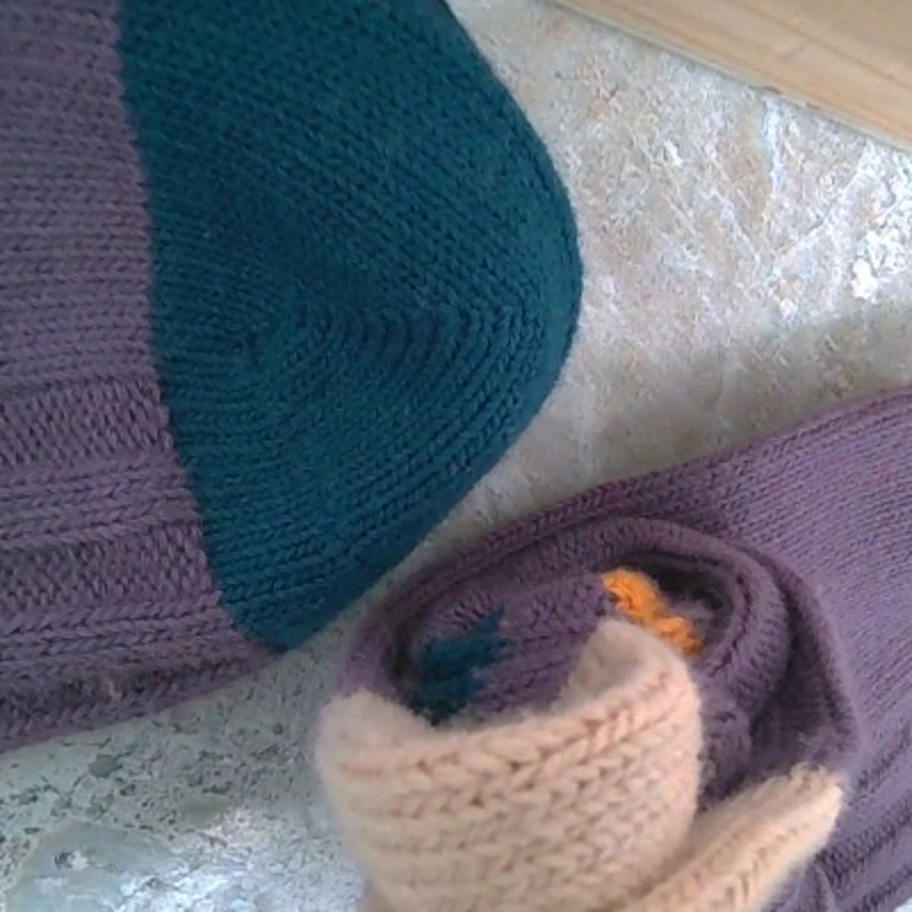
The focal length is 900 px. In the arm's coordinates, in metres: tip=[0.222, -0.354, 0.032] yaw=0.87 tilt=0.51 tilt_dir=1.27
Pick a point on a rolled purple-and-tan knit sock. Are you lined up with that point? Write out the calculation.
Rolled purple-and-tan knit sock: at (758, 605)
Spot straight below the gripper: (473, 755)
Offset right in the picture ~ 0.025 m
Offset up in the picture ~ 0.024 m
Picture right, in the arm's axes = (cos(yaw), sin(yaw)) = (cos(0.87), sin(0.87)) = (0.645, 0.764)
Picture up, in the arm's axes = (-sin(yaw), cos(yaw)) = (-0.764, 0.645)
Move = offset right * picture right + offset up * picture up = 0.025 * (0.645, 0.764) + 0.024 * (-0.764, 0.645) = (-0.002, 0.035) m
Goal = tip + move = (0.222, -0.354) + (-0.002, 0.035) = (0.220, -0.319) m
Distance to move = sqrt((-0.002)**2 + 0.035**2) = 0.035 m
Lined up (within 0.02 m)? 0.035 >= 0.02, so no
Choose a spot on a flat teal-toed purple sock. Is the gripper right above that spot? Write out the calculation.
Flat teal-toed purple sock: at (96, 343)
Spot straight below the gripper: (473, 755)
Offset right in the picture ~ -0.037 m
Offset up in the picture ~ 0.054 m
Picture right, in the arm's axes = (cos(yaw), sin(yaw)) = (cos(0.87), sin(0.87)) = (0.645, 0.764)
Picture up, in the arm's axes = (-sin(yaw), cos(yaw)) = (-0.764, 0.645)
Move = offset right * picture right + offset up * picture up = -0.037 * (0.645, 0.764) + 0.054 * (-0.764, 0.645) = (-0.065, 0.007) m
Goal = tip + move = (0.222, -0.354) + (-0.065, 0.007) = (0.157, -0.347) m
Distance to move = sqrt((-0.065)**2 + 0.007**2) = 0.065 m
Lined up (within 0.02 m)? 0.065 >= 0.02, so no
